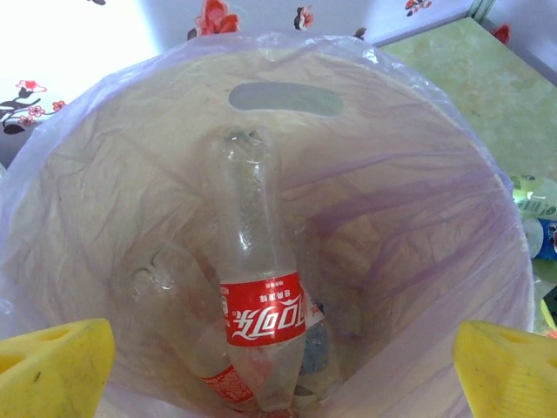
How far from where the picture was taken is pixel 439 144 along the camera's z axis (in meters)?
0.219

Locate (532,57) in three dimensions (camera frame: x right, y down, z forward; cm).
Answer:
(53.2, -31.6, 71.1)

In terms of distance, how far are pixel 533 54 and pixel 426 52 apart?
0.777 ft

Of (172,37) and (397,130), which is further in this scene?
(172,37)

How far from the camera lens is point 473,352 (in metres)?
0.084

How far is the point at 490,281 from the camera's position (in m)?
0.175

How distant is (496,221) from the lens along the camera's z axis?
19.0 centimetres

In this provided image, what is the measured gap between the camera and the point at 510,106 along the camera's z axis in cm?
61.6

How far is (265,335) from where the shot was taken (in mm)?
234

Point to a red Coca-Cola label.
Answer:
[257, 296]

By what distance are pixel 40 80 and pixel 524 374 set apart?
583 mm

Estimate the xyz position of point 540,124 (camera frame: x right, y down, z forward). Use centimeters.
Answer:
(46.1, -14.7, 59.6)

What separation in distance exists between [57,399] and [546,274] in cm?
57.4

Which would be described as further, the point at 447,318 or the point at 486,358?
the point at 447,318

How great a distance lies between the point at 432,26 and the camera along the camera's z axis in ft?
2.380

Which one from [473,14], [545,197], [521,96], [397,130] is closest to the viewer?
[397,130]

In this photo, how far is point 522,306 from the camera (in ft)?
0.516

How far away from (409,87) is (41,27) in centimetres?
45.0
